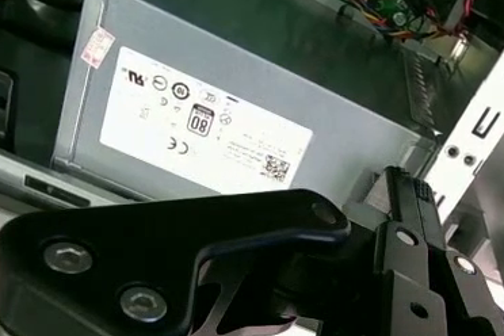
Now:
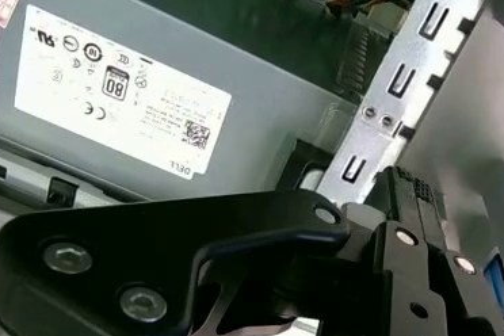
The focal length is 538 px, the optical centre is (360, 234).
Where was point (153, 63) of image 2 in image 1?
[239, 101]
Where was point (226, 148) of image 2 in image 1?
[304, 181]
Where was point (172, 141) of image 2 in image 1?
[252, 174]
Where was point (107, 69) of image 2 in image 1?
[193, 107]
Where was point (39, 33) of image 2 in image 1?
[130, 73]
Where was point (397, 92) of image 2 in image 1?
[481, 133]
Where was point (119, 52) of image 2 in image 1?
[207, 91]
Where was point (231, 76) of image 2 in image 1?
[312, 113]
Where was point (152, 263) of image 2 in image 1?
on the gripper
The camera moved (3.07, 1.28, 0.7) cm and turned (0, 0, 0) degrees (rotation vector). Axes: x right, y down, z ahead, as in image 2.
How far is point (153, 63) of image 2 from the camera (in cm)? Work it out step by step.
In image 1: (239, 101)
Lens distortion: small
With the camera's turn undone = (239, 101) rotated by (0, 0, 0) degrees = (239, 101)
Parallax in x = 239 − 153 = 86 px
Pixels from centre = 239 − 360 = -121 px
Depth = (focal length × move right − pixels from centre × move ahead) / parallax = (538 × 3.07 − (-121) × 0.7) / 86 = (1651.66 − (-84.7)) / 86 = 1736.36 / 86 = 20.2 cm
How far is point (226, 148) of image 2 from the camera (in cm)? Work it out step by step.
In image 1: (304, 181)
Lens distortion: small
With the camera's turn undone = (304, 181) rotated by (0, 0, 0) degrees = (304, 181)
Parallax in x = 304 − 226 = 78 px
Pixels from centre = 304 − 360 = -56 px
Depth = (focal length × move right − pixels from centre × move ahead) / parallax = (538 × 3.07 − (-56) × 0.7) / 78 = (1651.66 − (-39.2)) / 78 = 1690.86 / 78 = 21.7 cm
